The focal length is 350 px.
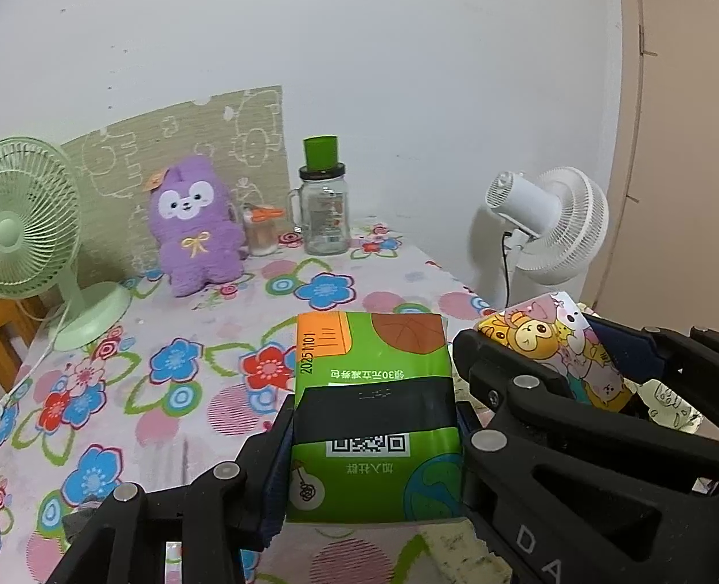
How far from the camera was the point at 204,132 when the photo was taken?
51.8 centimetres

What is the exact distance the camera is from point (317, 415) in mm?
97

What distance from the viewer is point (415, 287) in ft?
1.566

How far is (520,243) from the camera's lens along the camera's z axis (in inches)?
28.39

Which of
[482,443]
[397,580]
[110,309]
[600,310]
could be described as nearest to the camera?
[482,443]

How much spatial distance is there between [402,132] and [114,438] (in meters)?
0.697

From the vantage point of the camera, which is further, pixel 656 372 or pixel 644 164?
pixel 644 164

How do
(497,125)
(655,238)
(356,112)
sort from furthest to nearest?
(655,238) → (497,125) → (356,112)

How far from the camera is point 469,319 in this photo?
410 millimetres

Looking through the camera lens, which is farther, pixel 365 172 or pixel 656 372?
pixel 365 172

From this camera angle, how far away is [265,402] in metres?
0.320

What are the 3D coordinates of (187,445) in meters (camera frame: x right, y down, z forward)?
(-0.160, 0.138, 0.276)

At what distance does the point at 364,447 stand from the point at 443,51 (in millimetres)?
763

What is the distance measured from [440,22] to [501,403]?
76.4 cm

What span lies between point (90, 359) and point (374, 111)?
63.6 centimetres

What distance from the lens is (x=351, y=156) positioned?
64.9cm

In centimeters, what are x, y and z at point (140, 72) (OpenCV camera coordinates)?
(-36.2, -36.7, 41.4)

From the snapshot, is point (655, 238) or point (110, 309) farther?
point (655, 238)

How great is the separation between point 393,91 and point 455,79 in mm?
154

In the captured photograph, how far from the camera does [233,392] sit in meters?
0.332

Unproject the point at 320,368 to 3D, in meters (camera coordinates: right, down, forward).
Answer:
(-0.012, 0.024, 0.108)

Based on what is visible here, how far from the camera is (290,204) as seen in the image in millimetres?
649

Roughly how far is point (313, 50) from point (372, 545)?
0.690 metres
